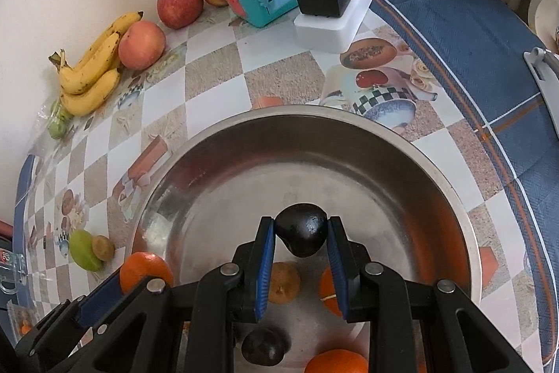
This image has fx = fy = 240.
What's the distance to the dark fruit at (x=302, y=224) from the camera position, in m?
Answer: Looks like 0.109 m.
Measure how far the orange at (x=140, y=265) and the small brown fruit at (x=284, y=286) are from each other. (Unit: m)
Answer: 0.086 m or so.
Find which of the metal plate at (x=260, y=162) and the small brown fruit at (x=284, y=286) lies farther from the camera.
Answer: My answer is the metal plate.
